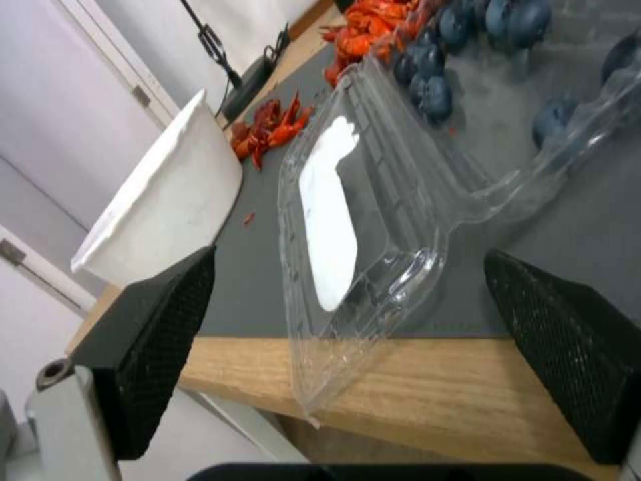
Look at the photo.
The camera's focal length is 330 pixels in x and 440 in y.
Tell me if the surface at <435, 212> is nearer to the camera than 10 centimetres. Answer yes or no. no
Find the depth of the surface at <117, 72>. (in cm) 84.7
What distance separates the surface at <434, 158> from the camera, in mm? 154
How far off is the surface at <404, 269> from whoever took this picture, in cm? 13.9
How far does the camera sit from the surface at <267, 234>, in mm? 301
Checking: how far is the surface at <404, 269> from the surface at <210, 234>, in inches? 11.4
